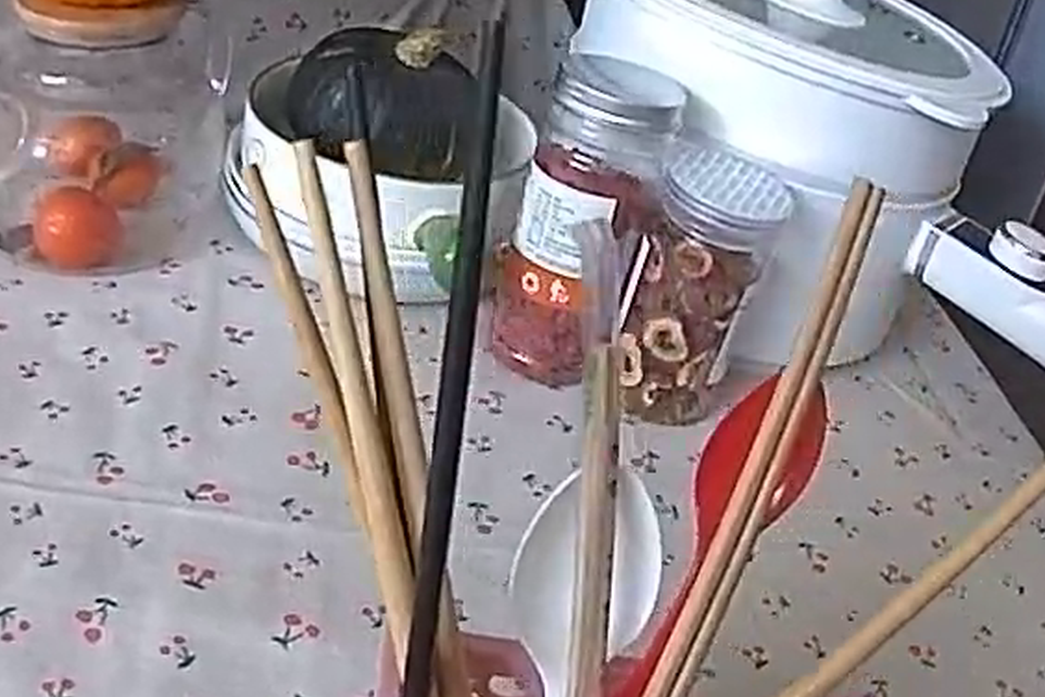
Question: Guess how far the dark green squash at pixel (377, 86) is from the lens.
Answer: Approximately 20.4in.

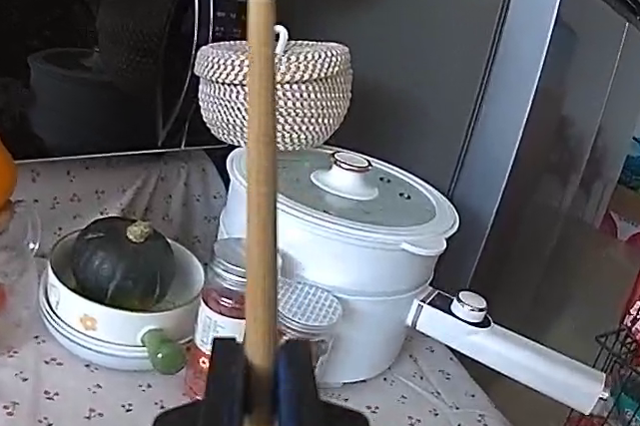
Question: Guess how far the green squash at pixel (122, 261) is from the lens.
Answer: Approximately 21.1in.

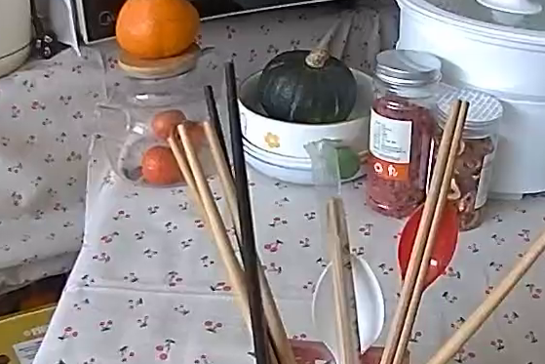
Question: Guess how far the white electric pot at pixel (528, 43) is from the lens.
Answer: Approximately 18.4in.

